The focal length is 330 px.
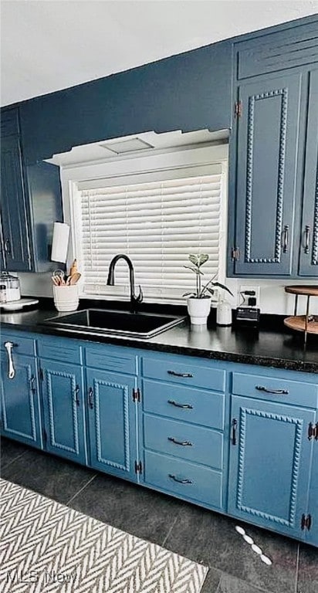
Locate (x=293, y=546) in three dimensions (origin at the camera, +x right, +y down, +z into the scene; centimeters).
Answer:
(62, 114, 153)

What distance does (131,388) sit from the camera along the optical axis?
5.82 ft

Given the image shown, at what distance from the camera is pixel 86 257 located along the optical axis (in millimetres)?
2709

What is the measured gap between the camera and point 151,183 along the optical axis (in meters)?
2.35

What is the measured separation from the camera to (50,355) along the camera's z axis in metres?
2.03

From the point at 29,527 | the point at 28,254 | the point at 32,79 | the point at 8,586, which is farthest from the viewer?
the point at 28,254

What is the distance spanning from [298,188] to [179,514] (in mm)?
1736

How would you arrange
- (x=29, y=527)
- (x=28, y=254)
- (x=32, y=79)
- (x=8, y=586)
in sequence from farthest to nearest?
(x=28, y=254) > (x=32, y=79) > (x=29, y=527) > (x=8, y=586)

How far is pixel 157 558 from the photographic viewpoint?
4.85 ft

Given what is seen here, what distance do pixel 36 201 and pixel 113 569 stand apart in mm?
2254

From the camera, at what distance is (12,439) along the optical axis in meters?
2.39

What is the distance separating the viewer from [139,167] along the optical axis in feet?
7.69

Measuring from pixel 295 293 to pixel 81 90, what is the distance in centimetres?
172

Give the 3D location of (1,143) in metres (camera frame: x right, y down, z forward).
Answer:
(-1.15, -1.11, 2.43)

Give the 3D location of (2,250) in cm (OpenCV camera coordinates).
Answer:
(-123, -36, 263)

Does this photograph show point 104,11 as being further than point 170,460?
No

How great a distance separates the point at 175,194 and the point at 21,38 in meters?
1.16

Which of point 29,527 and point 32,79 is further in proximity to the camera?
point 32,79

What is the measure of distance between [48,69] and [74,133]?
0.35 metres

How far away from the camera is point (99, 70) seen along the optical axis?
6.15 feet

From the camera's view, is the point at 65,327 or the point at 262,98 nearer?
the point at 262,98

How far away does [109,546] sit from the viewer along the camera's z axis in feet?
5.07

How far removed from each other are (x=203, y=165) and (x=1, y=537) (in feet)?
7.59
